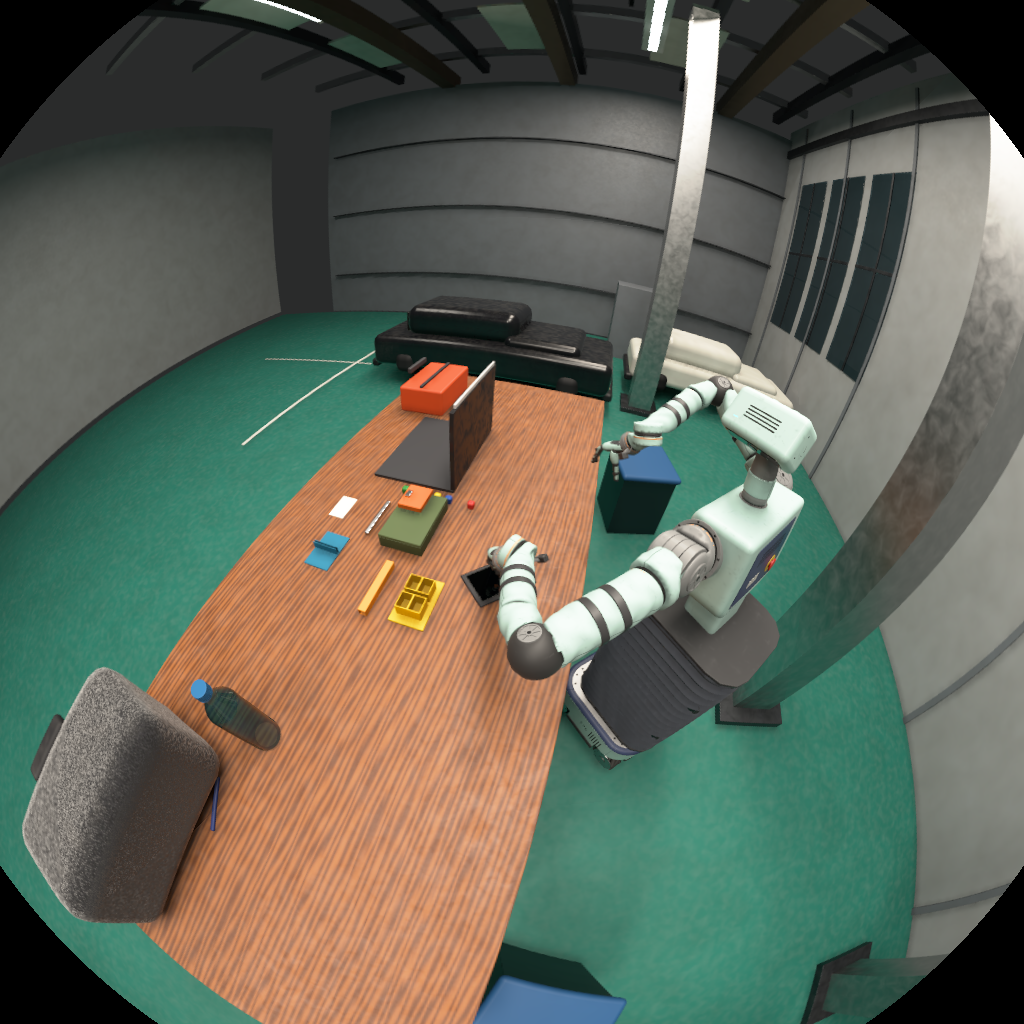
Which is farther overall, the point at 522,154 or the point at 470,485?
the point at 522,154

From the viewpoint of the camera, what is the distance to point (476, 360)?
3.36 meters

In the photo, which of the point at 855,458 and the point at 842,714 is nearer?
the point at 842,714

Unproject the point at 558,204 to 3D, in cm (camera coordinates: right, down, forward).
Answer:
(75.0, -496.0, 459.7)

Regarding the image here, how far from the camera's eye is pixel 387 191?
4812 mm

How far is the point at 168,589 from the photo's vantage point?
161.4 centimetres

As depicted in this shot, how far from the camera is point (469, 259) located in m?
5.54

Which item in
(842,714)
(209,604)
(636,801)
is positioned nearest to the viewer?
(209,604)

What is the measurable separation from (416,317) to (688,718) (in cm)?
378.4

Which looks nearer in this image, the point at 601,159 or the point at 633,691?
the point at 633,691

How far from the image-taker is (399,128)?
3.90 m

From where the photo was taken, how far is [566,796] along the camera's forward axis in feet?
3.91

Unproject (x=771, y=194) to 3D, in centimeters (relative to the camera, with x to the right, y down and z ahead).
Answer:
(413.9, -506.4, 338.7)

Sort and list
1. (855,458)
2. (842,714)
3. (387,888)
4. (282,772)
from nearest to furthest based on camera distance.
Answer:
1. (387,888)
2. (282,772)
3. (842,714)
4. (855,458)

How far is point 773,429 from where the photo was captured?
21.19 inches

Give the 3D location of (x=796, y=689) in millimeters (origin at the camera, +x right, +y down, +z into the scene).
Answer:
(1305, 814, 1236)

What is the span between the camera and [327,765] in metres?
0.61

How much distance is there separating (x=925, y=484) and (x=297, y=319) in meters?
8.95

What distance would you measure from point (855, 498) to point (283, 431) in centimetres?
528.3

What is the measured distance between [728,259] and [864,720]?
20.933 ft

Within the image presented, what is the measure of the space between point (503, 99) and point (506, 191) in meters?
1.83

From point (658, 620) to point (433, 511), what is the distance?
723 millimetres

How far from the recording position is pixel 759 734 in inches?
53.10
